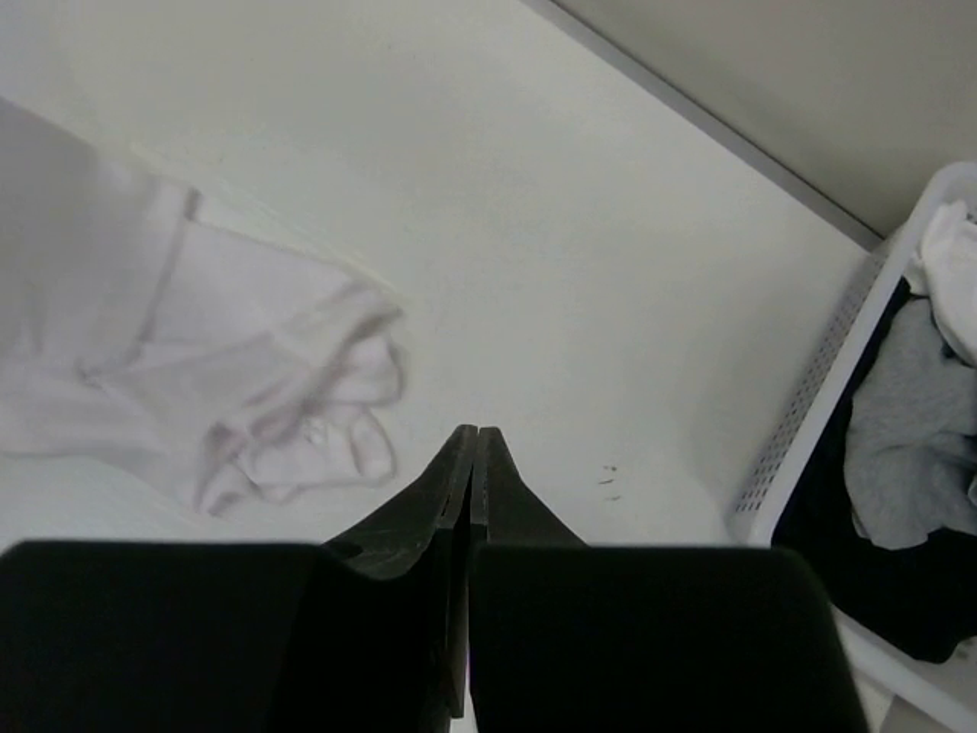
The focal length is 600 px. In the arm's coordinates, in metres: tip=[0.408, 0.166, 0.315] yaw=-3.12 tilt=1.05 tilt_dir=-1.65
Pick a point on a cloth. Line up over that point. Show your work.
Cloth: pixel (216, 362)
Where the gripper would land: (428, 454)
Error right in the image ≈ -0.151 m
Error up in the image ≈ 0.062 m
Image right, in the arm's axes = (cos(yaw), sin(yaw)) = (cos(-3.12), sin(-3.12)) = (-1.000, -0.022)
Image up, in the arm's axes = (-sin(yaw), cos(yaw)) = (0.022, -1.000)
Move = error right × image right + error up × image up = -0.151 × (-1.000, -0.022) + 0.062 × (0.022, -1.000) = (0.152, -0.059) m
Goal = tip + move = (0.408, 0.166) + (0.152, -0.059) = (0.560, 0.107) m
Distance to move = √(0.152² + (-0.059)²) = 0.163 m
Lined up before the move (within 0.02 m)? 0.163 ≥ 0.02, so no
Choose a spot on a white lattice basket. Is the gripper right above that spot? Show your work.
White lattice basket: pixel (941, 691)
Where the gripper would land: (428, 454)
Error right in the image ≈ 0.318 m
Error up in the image ≈ -0.146 m
Image right, in the arm's axes = (cos(yaw), sin(yaw)) = (cos(-3.12), sin(-3.12)) = (-1.000, -0.022)
Image up, in the arm's axes = (-sin(yaw), cos(yaw)) = (0.022, -1.000)
Move = error right × image right + error up × image up = 0.318 × (-1.000, -0.022) + (-0.146) × (0.022, -1.000) = (-0.321, 0.139) m
Goal = tip + move = (0.408, 0.166) + (-0.321, 0.139) = (0.087, 0.305) m
Distance to move = √((-0.321)² + 0.139²) = 0.350 m
Lined up (within 0.02 m)? 0.350 ≥ 0.02, so no
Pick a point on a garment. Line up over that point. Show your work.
Garment: pixel (941, 274)
Where the gripper would land: (428, 454)
Error right in the image ≈ 0.364 m
Error up in the image ≈ 0.130 m
Image right, in the arm's axes = (cos(yaw), sin(yaw)) = (cos(-3.12), sin(-3.12)) = (-1.000, -0.022)
Image up, in the arm's axes = (-sin(yaw), cos(yaw)) = (0.022, -1.000)
Move = error right × image right + error up × image up = 0.364 × (-1.000, -0.022) + 0.130 × (0.022, -1.000) = (-0.361, -0.138) m
Goal = tip + move = (0.408, 0.166) + (-0.361, -0.138) = (0.047, 0.028) m
Distance to move = √((-0.361)² + (-0.138)²) = 0.386 m
Lined up before the move (within 0.02 m)? 0.386 ≥ 0.02, so no
